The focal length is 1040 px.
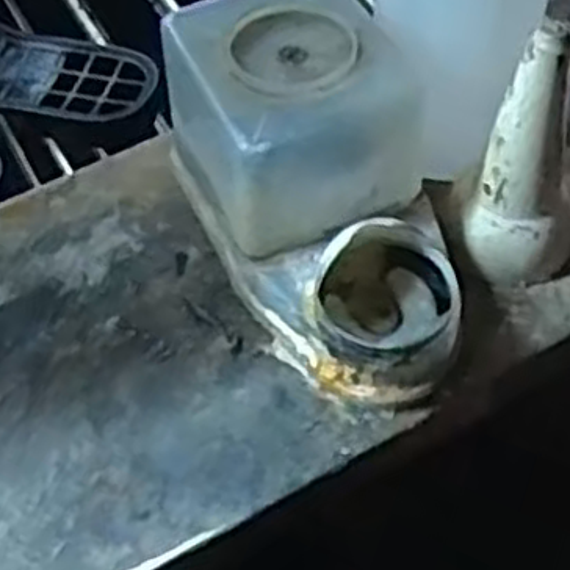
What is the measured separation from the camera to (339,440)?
51.3 cm

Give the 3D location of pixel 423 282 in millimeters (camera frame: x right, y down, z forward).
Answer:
(70, -2, 532)

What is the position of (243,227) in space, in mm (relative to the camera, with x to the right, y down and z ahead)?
(-21, -29, 516)

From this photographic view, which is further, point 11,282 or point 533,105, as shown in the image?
point 11,282

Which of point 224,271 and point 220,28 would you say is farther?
point 224,271

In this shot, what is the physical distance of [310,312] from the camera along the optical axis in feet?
1.662

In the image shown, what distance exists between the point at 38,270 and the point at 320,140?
18.8 cm

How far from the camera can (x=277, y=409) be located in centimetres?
52.2

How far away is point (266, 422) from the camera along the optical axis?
519 mm

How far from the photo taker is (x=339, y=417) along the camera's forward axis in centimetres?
51.9

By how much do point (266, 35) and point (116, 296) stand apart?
6.37 inches

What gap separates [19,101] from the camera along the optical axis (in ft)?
2.288

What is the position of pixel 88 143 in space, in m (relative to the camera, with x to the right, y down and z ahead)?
(-0.131, -0.094, 0.685)

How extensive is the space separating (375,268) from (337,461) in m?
0.098

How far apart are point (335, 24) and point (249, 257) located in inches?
4.94

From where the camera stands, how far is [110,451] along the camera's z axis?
514 mm

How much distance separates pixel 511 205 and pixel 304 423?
0.494ft

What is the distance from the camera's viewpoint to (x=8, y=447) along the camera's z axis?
1.699 ft

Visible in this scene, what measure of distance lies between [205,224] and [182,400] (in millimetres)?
102

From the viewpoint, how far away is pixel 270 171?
0.482m
